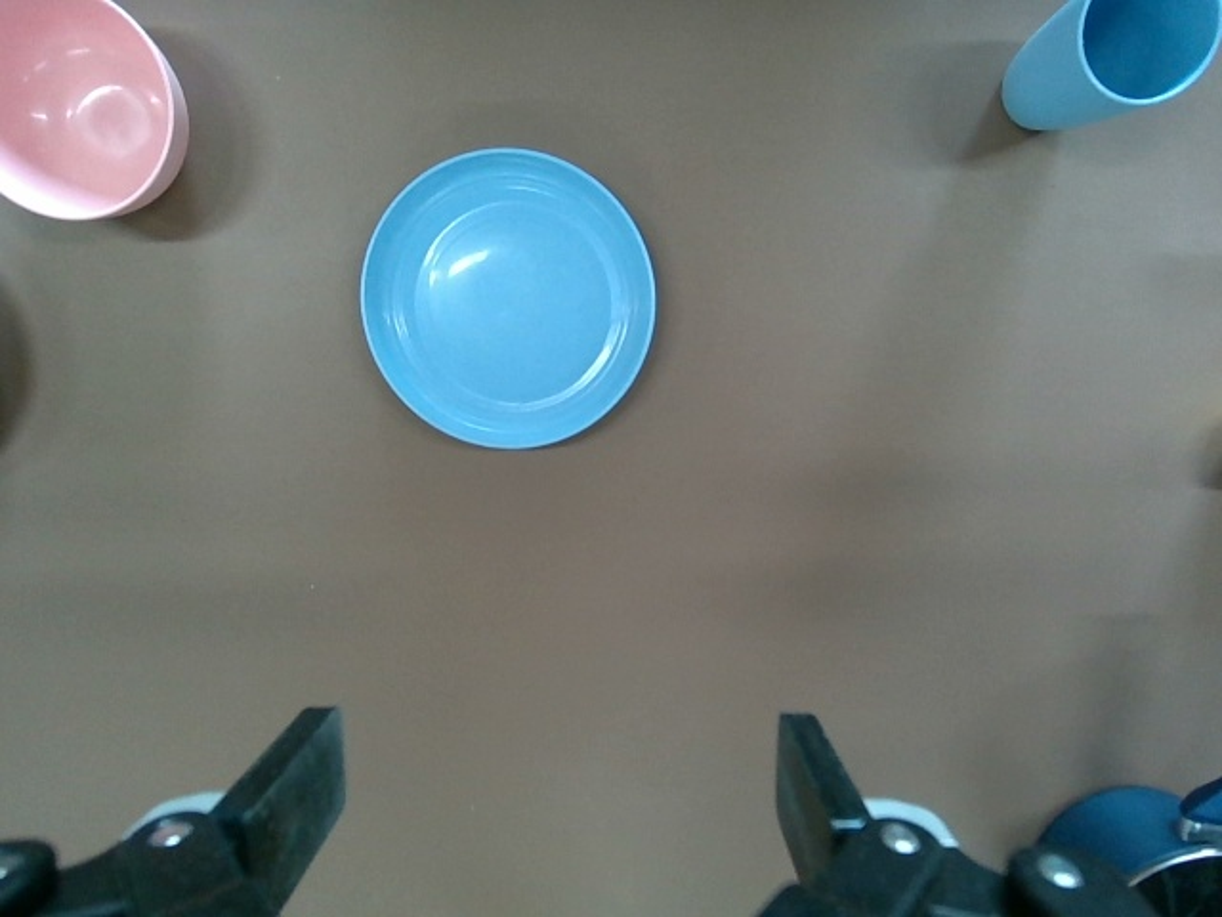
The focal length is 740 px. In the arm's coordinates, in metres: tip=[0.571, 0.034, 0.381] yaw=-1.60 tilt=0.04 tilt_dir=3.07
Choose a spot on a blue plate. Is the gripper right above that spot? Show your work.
Blue plate: pixel (506, 281)
Spot straight below the gripper: (596, 463)
Gap right in the picture ≈ -0.060 m
Gap up in the picture ≈ 0.130 m
Picture right, in the arm's axes = (cos(yaw), sin(yaw)) = (cos(-1.60), sin(-1.60)) = (-0.029, -1.000)
Picture up, in the arm's axes = (-sin(yaw), cos(yaw)) = (1.000, -0.029)
Move = gap right × picture right + gap up × picture up = -0.060 × (-0.029, -1.000) + 0.130 × (1.000, -0.029) = (0.132, 0.056) m
Goal = tip + move = (0.571, 0.034) + (0.132, 0.056) = (0.703, 0.090) m
Distance to move = √(0.132² + 0.056²) = 0.143 m
Lined up (within 0.02 m)? 0.143 ≥ 0.02, so no
